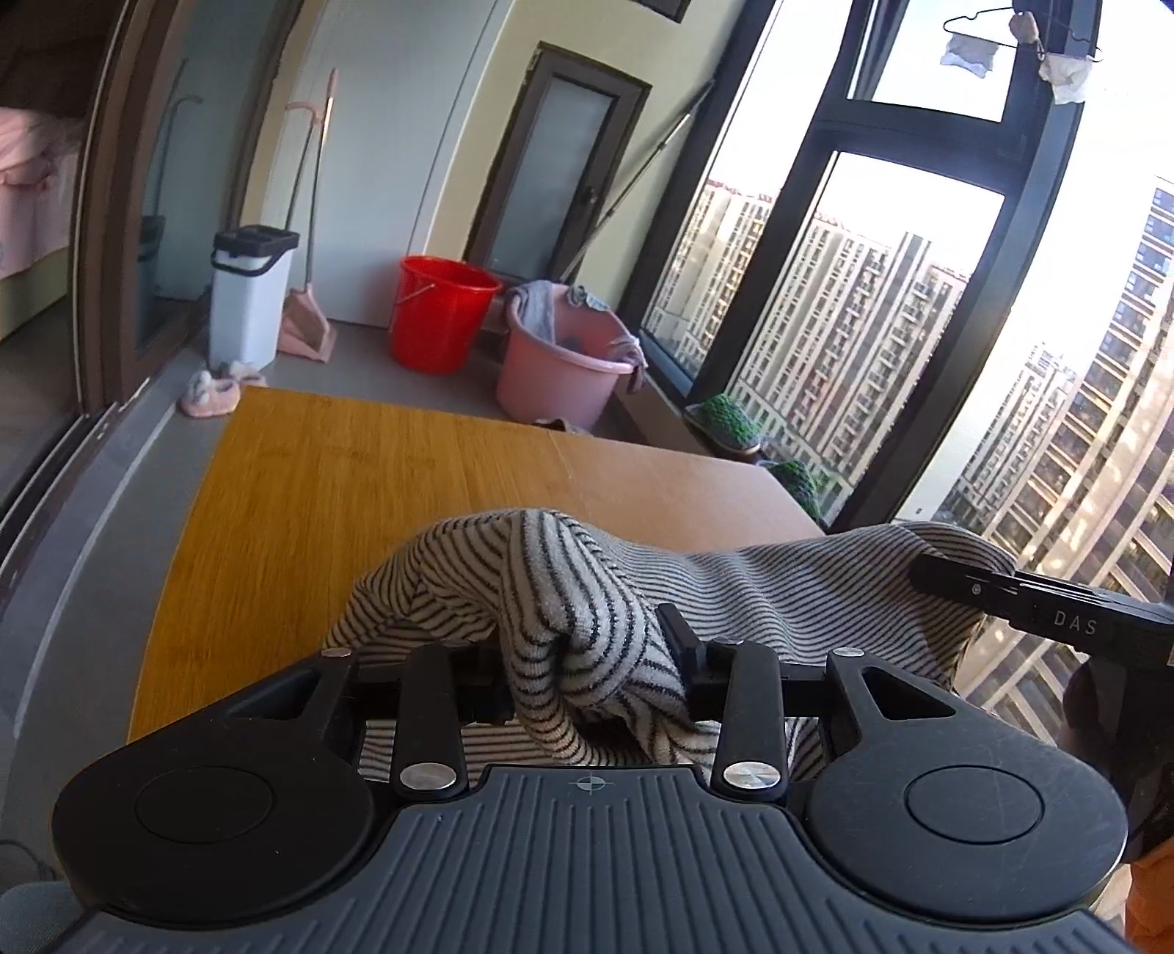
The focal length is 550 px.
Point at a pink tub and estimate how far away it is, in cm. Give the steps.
Location: (544, 379)
Endpoints: (507, 350), (631, 364)
Apparent size = sqrt((631 - 507)**2 + (364 - 350)**2) = 125 px
Physical size ~ 36.9 cm
Distance from the camera = focal length * physical size / apparent size = 550 * 36.9 / 125 = 162.4 cm
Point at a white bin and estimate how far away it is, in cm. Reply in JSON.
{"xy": [250, 256], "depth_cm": 107.7}
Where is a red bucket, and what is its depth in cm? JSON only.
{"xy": [442, 299], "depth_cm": 154.4}
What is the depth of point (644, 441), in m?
1.654
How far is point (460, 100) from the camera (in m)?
1.438
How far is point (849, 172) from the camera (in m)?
1.141
